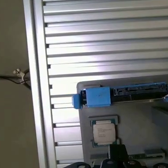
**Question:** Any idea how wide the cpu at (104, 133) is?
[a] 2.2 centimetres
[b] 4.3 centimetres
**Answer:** b

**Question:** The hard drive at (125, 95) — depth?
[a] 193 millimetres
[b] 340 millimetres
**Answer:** a

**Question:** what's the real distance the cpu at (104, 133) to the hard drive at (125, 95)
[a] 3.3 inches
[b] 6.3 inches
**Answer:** b

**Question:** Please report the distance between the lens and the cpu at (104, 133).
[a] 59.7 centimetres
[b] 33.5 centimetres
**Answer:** b

